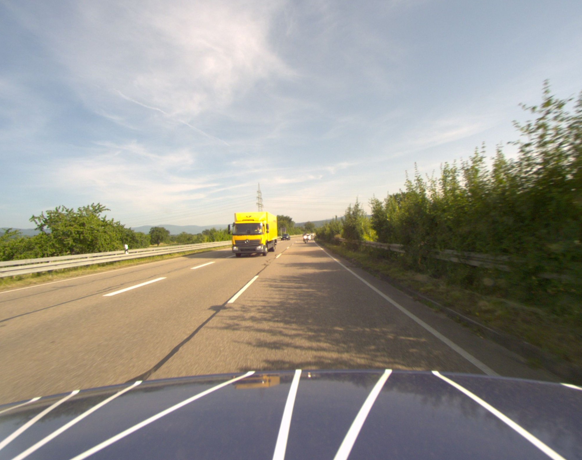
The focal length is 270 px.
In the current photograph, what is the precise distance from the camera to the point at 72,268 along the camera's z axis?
40.1ft

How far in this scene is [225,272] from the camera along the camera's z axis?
484 inches

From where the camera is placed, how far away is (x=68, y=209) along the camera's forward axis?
30.6 metres

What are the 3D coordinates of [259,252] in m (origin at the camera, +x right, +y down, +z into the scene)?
(-2.13, 1.60, 18.61)

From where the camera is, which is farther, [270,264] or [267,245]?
[267,245]

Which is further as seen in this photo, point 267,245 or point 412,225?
point 267,245

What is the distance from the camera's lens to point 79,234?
92.9ft

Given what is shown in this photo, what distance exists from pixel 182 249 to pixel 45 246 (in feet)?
47.4

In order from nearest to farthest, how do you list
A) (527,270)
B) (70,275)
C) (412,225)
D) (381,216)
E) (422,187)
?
(527,270) → (422,187) → (412,225) → (381,216) → (70,275)

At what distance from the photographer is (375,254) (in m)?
13.1

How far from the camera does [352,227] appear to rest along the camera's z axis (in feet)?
60.6

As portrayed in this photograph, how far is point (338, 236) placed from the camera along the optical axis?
27056mm

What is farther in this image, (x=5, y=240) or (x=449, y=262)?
(x=5, y=240)

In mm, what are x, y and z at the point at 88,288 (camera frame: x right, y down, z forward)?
(-7076, 2077, 9523)

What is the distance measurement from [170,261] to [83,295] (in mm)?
10559

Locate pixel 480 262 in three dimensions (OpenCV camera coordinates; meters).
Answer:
(3.91, 0.66, 5.33)

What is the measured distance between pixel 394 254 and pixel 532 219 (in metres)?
6.82

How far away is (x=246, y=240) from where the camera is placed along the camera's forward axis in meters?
18.6

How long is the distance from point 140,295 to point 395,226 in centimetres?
851

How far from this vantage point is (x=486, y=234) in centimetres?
525

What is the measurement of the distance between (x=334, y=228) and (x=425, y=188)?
78.2 feet

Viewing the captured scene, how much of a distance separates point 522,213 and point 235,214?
58.7ft

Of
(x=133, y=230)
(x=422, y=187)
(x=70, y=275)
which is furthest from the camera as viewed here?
(x=133, y=230)
